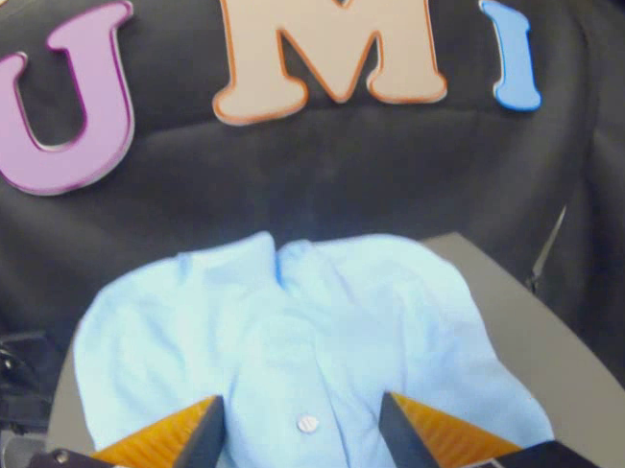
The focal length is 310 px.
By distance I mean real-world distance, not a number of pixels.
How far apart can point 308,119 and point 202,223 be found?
234 millimetres

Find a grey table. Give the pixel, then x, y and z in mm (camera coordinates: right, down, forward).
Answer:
(550,353), at (163, 84, 153)

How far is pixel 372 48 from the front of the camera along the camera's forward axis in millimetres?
372

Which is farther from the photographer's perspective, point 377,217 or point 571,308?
point 571,308

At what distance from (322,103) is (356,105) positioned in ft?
0.170

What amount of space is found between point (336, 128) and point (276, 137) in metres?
0.088

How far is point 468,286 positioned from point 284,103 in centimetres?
34.1

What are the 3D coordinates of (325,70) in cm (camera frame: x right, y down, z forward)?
(1.8, -26.0, 37.8)

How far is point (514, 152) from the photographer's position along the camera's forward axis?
1.830 ft

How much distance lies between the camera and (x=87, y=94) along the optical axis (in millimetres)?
295

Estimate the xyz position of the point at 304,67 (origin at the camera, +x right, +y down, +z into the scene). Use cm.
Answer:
(-0.9, -26.0, 36.9)

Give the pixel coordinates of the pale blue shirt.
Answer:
[300,343]

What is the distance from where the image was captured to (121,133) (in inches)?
13.65

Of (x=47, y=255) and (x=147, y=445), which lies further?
(x=47, y=255)

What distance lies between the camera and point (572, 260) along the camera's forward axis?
2.702ft

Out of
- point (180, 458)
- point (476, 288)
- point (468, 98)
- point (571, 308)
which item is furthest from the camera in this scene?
point (571, 308)

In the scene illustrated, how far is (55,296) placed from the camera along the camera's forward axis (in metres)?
0.430

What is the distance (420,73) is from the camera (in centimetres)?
41.2

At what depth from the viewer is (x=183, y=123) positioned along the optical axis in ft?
1.215
